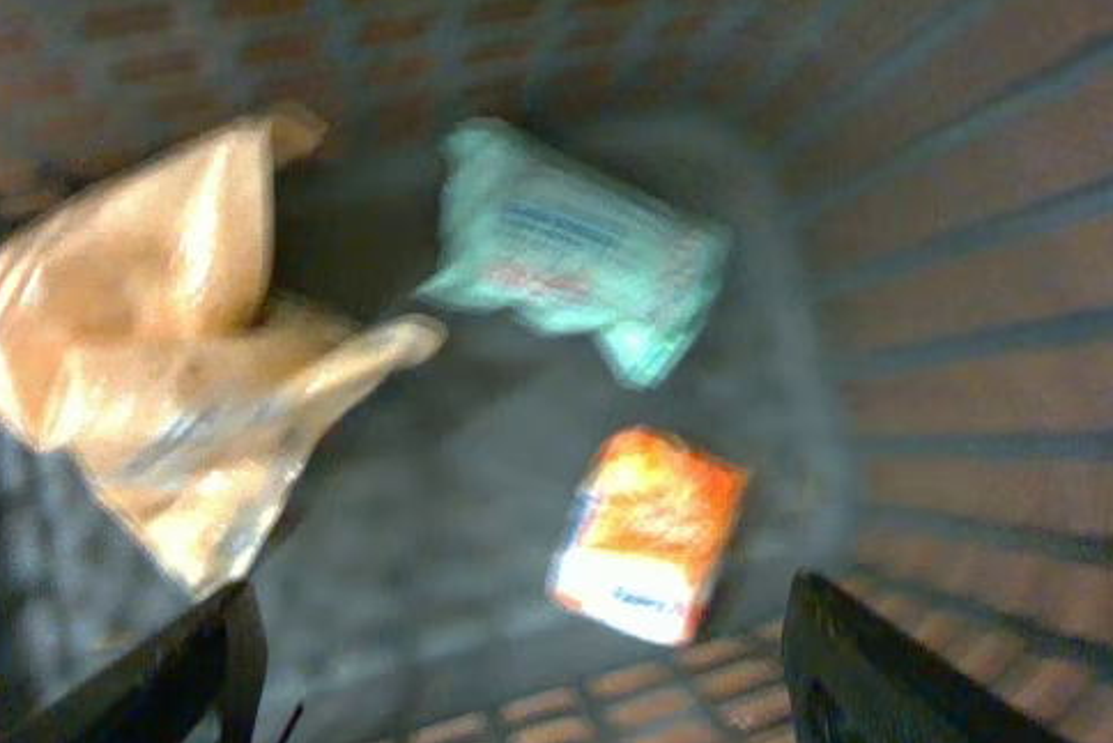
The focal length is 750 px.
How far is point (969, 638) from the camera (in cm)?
25.2
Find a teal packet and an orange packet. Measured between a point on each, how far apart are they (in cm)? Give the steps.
Teal packet: at (576, 251), depth ≈ 30.6 cm
Orange packet: at (635, 567), depth ≈ 30.2 cm
Offset in the image plane ≈ 13.0 cm
Depth offset = 30.6 − 30.2 = 0.4 cm
Total distance = √(offset in the image plane² + depth offset²) = √(13.0² + 0.4²) = 13.0 cm
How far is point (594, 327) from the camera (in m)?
0.327
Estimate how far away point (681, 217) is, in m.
0.347
